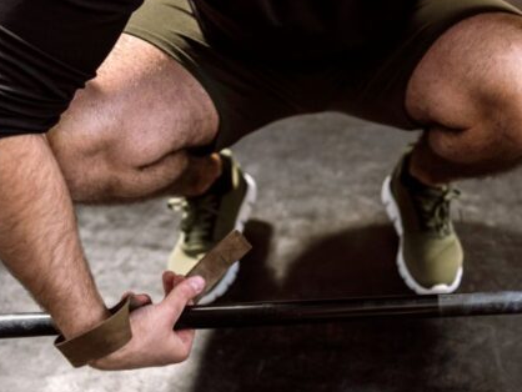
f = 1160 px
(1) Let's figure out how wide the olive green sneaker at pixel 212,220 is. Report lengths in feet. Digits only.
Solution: 0.3
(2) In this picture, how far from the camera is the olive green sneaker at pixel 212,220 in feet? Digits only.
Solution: 4.8
